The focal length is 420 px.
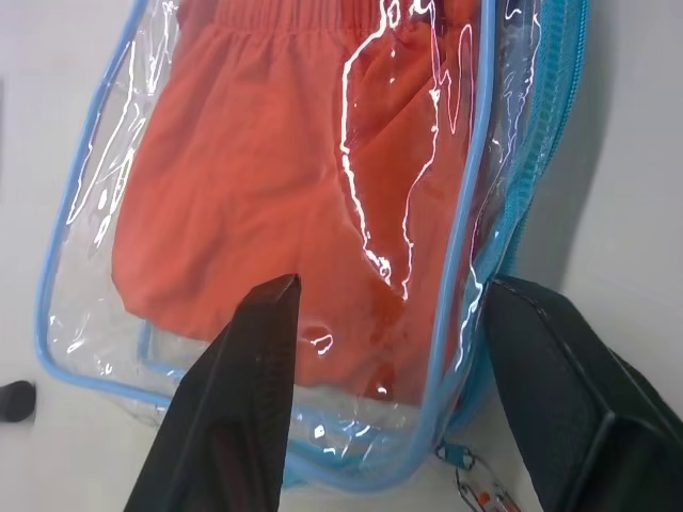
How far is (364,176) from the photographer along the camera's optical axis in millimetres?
125

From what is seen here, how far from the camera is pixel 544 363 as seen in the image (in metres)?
0.070

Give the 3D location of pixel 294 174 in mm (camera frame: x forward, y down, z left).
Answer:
(144, -29, 16)

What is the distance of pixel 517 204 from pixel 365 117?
5.6 centimetres

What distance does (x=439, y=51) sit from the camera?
12.1 cm

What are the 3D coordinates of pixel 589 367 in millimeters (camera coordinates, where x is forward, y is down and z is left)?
(63, 17, -37)

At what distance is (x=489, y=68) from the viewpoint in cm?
10.2

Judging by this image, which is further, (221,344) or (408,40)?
(408,40)

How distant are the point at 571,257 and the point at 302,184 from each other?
86 mm

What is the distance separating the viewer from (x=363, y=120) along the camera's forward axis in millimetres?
131

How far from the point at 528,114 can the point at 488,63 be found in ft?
0.056

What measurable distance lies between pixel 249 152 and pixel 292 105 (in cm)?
2.3

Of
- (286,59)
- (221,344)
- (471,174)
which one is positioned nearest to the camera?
(221,344)

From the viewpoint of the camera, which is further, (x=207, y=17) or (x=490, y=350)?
(x=207, y=17)

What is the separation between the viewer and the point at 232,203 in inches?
6.18

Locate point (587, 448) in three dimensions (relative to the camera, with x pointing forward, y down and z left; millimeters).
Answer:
(61, 28, -36)

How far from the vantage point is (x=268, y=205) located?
0.489 ft

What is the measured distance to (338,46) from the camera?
143 mm

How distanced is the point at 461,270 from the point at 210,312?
0.104 metres

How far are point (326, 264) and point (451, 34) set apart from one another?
7.5 centimetres

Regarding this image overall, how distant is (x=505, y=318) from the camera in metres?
0.083

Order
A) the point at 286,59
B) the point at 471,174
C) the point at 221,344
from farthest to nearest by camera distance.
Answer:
the point at 286,59 → the point at 471,174 → the point at 221,344
